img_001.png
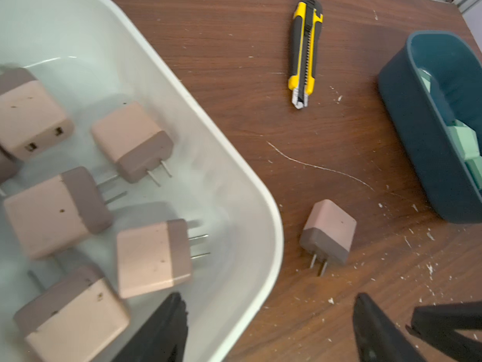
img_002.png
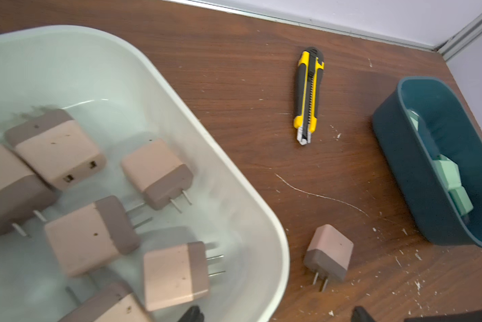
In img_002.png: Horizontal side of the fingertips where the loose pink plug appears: right
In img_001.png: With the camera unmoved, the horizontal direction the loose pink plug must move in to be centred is left.
